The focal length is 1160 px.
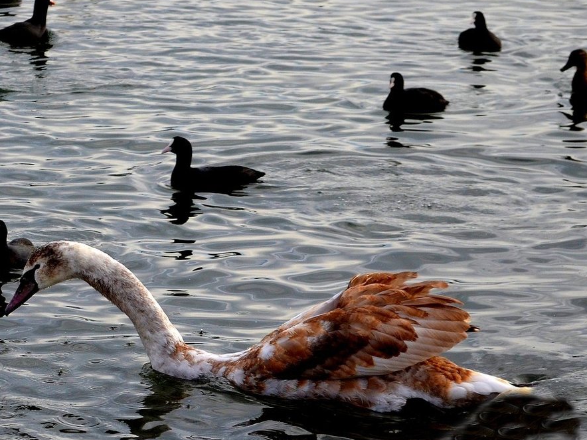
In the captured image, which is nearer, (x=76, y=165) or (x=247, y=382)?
(x=247, y=382)

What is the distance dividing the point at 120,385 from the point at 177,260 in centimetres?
278

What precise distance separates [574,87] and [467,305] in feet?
29.6

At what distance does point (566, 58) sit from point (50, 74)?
8.86 metres

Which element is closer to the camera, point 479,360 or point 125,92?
point 479,360

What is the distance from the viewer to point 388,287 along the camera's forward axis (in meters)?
8.62

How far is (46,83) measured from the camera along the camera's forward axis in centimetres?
1815

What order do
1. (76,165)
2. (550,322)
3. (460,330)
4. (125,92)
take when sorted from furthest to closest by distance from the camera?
(125,92) > (76,165) > (550,322) > (460,330)

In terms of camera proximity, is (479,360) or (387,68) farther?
(387,68)

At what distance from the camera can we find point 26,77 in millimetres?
18622

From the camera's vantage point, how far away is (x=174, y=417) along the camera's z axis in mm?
8435

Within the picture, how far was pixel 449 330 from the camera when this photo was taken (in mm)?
8230

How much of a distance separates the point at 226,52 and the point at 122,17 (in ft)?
11.7

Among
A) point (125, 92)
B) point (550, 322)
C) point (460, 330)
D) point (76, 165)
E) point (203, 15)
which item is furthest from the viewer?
point (203, 15)

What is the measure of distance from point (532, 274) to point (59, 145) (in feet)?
22.7

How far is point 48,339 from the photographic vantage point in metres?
9.70

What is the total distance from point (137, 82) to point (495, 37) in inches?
258

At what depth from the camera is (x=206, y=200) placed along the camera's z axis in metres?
13.6

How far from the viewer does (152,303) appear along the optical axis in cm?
927

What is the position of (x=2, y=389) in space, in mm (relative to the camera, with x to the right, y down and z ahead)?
(-2190, 1274, 8703)

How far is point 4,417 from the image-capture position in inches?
324

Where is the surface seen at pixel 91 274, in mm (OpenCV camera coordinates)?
(-1630, 439, 9344)

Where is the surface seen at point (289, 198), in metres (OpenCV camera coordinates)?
(-0.04, -0.25, 13.47)
